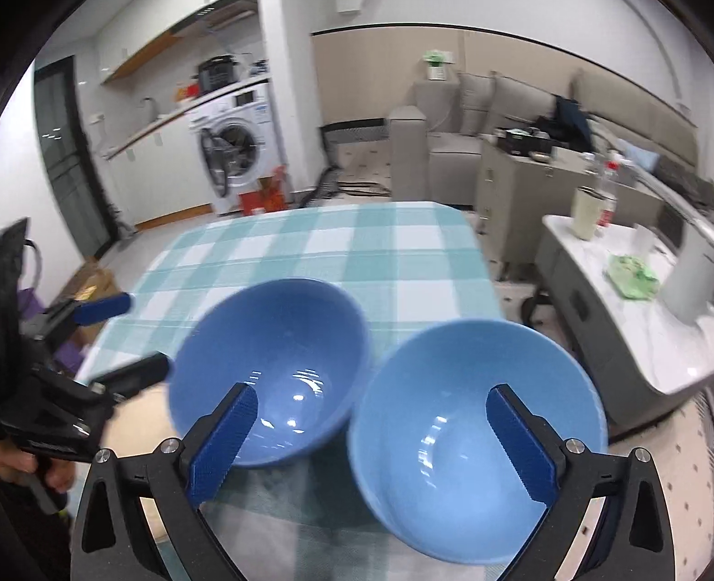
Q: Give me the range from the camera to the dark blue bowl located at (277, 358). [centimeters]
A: That's 25.6 centimeters.
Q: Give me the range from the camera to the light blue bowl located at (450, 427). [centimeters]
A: That's 19.4 centimeters.
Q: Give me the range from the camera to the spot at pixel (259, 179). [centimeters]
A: That's 159.6 centimeters.
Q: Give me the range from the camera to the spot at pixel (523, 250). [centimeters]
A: That's 82.0 centimeters.
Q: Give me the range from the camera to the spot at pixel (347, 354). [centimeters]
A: That's 21.0 centimeters.
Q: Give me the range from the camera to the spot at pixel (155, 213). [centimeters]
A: That's 196.2 centimeters.
